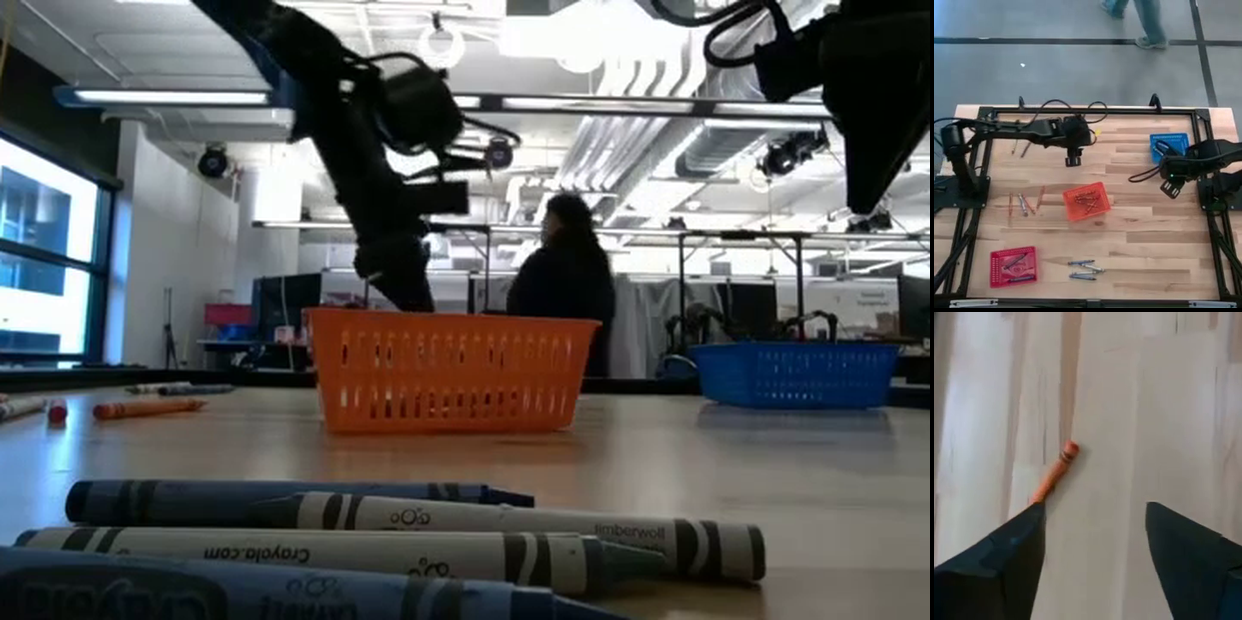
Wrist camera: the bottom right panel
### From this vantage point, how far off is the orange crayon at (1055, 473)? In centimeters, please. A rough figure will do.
Estimated at 19 cm.

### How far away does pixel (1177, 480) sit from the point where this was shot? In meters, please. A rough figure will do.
I'd say 0.17 m.

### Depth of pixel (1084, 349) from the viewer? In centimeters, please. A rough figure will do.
20 cm or so.

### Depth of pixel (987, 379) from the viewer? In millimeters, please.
Roughly 218 mm from the viewpoint.

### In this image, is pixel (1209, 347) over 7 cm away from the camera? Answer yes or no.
Yes

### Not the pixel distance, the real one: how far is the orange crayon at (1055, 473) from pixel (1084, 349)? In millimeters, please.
The distance is about 91 mm.

